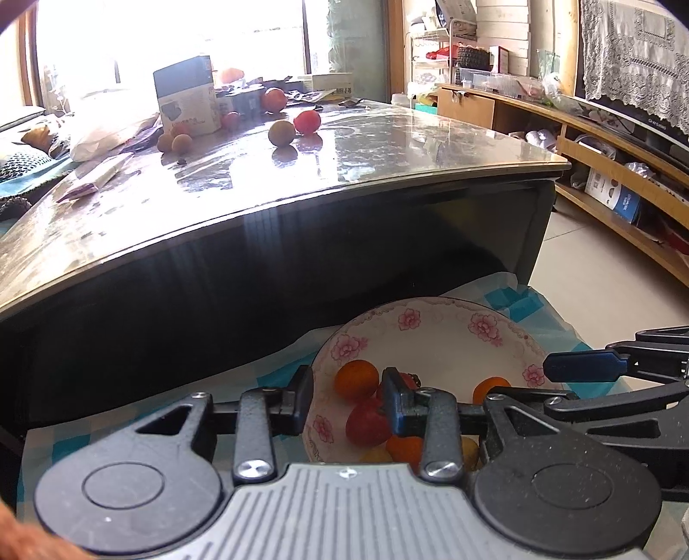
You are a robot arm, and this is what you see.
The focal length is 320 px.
Rejecting the object shown higher in the frame, which of the small orange at (357,380) or the brown fruit at (280,135) would be chosen?
A: the brown fruit
B: the small orange
B
After applying np.flipud to the image, which would appear lower, the brown fruit at (280,135) or the small orange at (357,380)?
A: the small orange
B: the brown fruit
B
